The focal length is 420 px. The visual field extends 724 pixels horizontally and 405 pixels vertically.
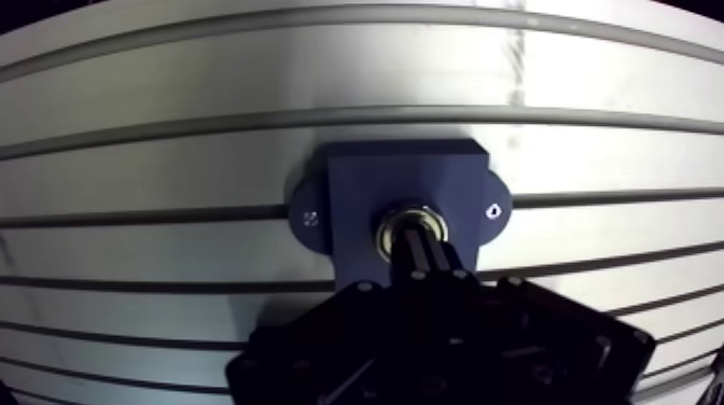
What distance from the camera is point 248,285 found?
247 millimetres

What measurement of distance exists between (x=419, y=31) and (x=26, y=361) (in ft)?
1.372

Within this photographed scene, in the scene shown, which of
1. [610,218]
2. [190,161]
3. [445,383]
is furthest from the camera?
[610,218]

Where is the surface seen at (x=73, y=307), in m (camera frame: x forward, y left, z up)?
(0.250, 0.201, -0.074)

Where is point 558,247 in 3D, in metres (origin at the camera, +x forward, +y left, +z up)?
(0.235, -0.133, -0.025)

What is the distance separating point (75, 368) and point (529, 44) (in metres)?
0.406

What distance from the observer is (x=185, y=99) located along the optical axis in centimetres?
19.3

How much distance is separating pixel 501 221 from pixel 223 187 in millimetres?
150

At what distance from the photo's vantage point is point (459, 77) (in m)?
0.191

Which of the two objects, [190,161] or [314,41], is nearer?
[314,41]

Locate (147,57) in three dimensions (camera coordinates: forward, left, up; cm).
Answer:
(18.2, 10.1, 7.6)

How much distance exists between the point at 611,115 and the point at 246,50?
206 millimetres

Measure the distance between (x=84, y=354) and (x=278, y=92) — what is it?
26.5cm

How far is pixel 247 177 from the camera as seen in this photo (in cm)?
21.2

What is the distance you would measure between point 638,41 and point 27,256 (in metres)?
0.426

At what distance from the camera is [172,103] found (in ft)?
0.635

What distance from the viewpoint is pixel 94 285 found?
0.246 meters

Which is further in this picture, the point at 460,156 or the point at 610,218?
the point at 610,218

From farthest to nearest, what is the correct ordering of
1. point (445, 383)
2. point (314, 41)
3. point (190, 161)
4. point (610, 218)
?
1. point (610, 218)
2. point (190, 161)
3. point (314, 41)
4. point (445, 383)

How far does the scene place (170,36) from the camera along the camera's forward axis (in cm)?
18.5

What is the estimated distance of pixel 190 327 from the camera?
0.839 feet

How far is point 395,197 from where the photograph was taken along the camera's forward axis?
193 millimetres
